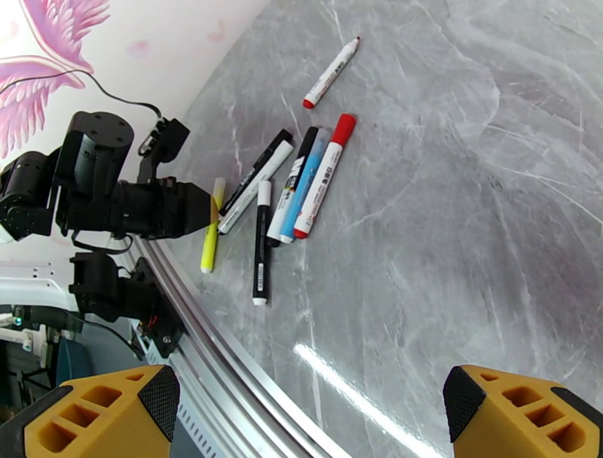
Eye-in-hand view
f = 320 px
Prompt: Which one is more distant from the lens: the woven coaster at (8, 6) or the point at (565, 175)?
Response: not visible

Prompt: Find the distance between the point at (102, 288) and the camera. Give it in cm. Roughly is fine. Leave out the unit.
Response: 34

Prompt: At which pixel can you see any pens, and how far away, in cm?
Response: (293, 189), 35 cm

